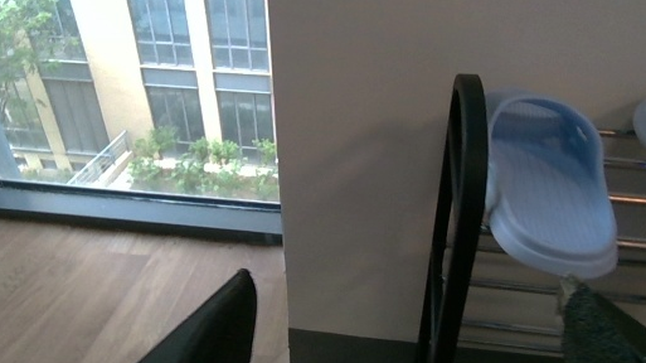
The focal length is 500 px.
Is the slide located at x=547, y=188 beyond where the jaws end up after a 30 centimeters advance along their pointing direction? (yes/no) no
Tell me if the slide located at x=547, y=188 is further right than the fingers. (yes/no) yes
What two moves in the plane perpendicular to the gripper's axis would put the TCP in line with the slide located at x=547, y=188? right: 12.9 centimeters; down: 11.6 centimeters
